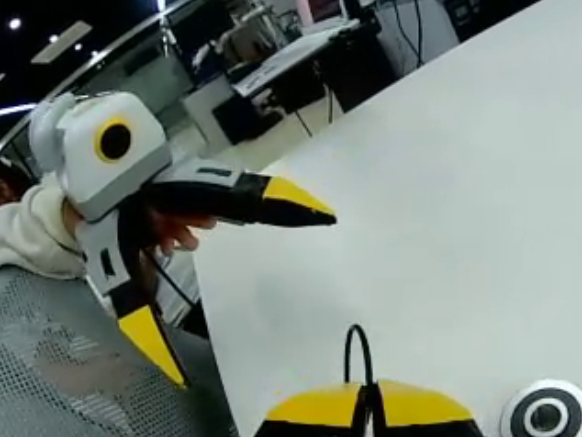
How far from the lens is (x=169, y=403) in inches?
9.85

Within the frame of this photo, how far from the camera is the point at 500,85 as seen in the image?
41.3 cm

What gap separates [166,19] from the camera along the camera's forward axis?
4.645 m

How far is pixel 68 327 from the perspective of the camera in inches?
9.65

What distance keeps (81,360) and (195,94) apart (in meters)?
3.699

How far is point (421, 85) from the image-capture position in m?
0.551

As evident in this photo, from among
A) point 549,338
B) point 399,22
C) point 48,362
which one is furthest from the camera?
point 399,22

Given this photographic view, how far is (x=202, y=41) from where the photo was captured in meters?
3.553

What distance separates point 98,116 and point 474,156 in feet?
1.015

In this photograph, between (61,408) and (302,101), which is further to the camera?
(302,101)

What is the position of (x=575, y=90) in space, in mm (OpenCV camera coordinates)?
(296, -135, 316)

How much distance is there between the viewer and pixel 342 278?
0.298 meters

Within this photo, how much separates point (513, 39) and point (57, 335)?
0.716 m

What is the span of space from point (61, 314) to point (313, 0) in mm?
790

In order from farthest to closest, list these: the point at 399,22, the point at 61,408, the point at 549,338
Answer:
the point at 399,22 > the point at 61,408 > the point at 549,338

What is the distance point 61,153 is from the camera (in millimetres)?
209

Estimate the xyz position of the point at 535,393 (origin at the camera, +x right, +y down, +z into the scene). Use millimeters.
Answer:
(101, 78, 131)

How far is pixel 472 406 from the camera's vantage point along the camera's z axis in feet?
0.530

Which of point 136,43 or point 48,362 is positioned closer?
point 48,362

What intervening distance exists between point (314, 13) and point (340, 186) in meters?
0.574

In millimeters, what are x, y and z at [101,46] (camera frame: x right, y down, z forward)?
(-2876, -2426, 4864)

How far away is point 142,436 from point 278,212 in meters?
0.171

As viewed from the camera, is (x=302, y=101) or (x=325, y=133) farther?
(x=302, y=101)
